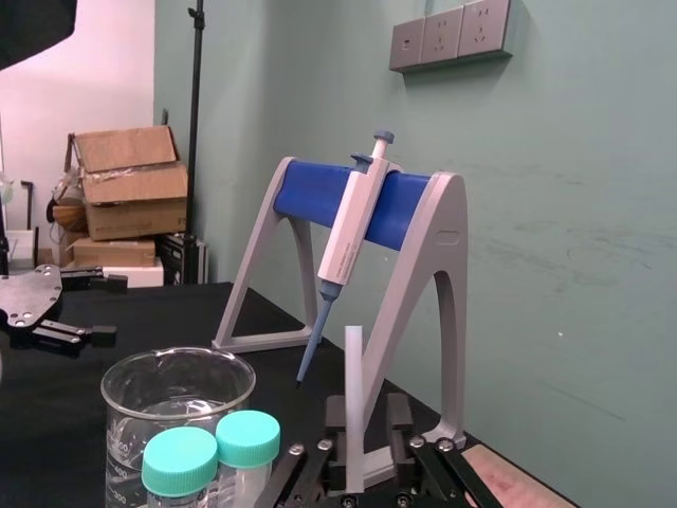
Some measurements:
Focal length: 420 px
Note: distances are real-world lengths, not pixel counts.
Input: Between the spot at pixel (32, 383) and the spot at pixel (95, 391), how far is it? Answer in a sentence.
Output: The straight-line distance between the spot at pixel (95, 391) and the spot at pixel (32, 383) is 0.069 m.
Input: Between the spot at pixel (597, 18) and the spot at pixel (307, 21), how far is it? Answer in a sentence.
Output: The straight-line distance between the spot at pixel (307, 21) and the spot at pixel (597, 18) is 0.795 m.
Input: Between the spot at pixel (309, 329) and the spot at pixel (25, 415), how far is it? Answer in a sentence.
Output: The straight-line distance between the spot at pixel (25, 415) and the spot at pixel (309, 329) is 0.363 m.
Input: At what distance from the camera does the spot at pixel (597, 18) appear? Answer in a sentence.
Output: The spot at pixel (597, 18) has a depth from the camera of 0.590 m.
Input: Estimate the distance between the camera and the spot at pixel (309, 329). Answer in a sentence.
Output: From the viewpoint of this photo, the spot at pixel (309, 329) is 0.654 m away.
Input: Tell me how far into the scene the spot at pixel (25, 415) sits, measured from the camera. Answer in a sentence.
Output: The camera is separated from the spot at pixel (25, 415) by 0.394 m.
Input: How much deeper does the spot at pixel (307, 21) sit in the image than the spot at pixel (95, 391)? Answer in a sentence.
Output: Seen from the camera, the spot at pixel (307, 21) lies further off than the spot at pixel (95, 391) by about 0.706 m.
